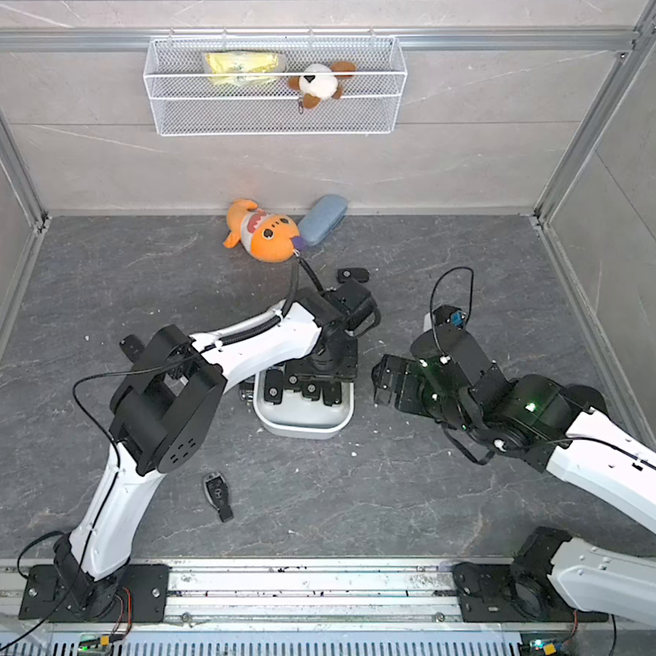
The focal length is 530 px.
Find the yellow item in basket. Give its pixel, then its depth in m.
(223, 68), 0.855 m
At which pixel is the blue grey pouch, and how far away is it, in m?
(325, 212), 1.201 m
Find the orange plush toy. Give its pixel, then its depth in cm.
(271, 238), 107.2 cm
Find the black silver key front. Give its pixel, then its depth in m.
(216, 488), 0.834 m
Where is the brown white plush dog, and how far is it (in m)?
(318, 82), 0.872 m
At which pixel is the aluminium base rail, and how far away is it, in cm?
(317, 616), 74.3 cm
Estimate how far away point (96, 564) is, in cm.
62.1
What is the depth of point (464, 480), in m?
0.852
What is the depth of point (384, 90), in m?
0.904
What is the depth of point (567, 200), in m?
1.215
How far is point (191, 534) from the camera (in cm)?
80.4
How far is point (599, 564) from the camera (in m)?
0.595
